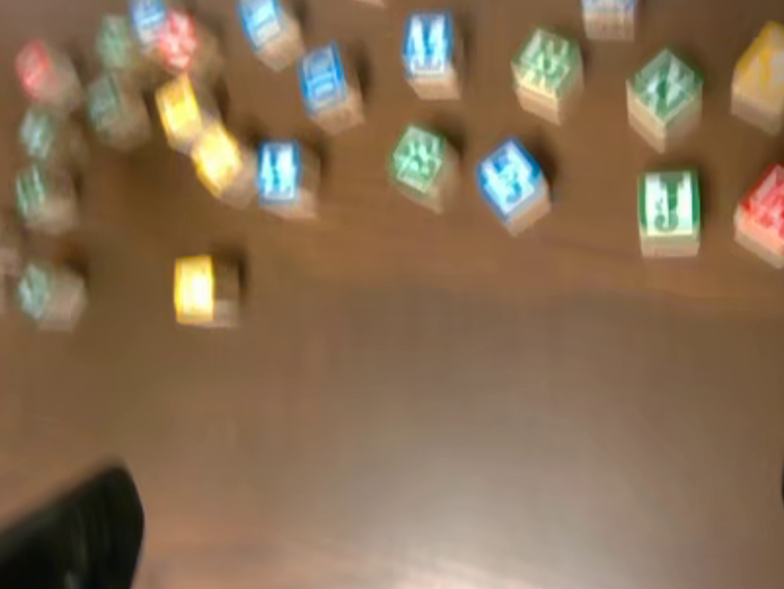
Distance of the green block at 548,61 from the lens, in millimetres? Maybe 366mm.
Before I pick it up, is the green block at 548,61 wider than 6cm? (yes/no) no
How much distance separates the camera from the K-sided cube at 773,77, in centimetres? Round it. Looks like 32cm.
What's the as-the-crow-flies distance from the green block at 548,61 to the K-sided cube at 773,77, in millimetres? My estimate is 118mm.
